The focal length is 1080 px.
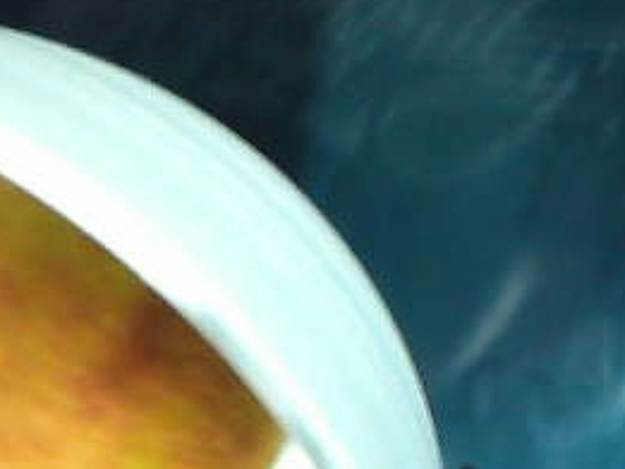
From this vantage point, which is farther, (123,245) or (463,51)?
(463,51)

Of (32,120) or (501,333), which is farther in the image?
(501,333)

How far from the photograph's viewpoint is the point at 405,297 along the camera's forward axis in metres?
0.17

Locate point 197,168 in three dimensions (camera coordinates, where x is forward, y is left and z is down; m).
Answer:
(0.090, 0.009, -0.005)

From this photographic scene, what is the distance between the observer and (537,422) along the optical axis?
0.17 m

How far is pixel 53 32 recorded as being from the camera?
17.1cm

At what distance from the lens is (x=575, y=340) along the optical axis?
0.17m

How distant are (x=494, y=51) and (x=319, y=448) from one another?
9.0cm

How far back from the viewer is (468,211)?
0.540ft

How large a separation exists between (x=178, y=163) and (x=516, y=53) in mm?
81

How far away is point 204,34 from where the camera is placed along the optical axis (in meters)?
0.17

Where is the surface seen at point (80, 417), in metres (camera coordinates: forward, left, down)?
(0.106, 0.022, 0.018)

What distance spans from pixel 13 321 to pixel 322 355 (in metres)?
0.04

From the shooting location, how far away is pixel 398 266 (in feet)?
0.56

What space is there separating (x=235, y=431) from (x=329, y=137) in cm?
6.5

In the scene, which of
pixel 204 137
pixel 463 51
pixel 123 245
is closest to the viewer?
pixel 123 245

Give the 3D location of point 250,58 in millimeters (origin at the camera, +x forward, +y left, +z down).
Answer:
(165, 9, -27)

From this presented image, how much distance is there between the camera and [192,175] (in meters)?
0.09

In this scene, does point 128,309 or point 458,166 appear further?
point 458,166

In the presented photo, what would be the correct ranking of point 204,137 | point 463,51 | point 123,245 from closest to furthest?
point 123,245 < point 204,137 < point 463,51

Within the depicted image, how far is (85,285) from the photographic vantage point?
108 millimetres

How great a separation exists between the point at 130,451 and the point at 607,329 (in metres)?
0.09
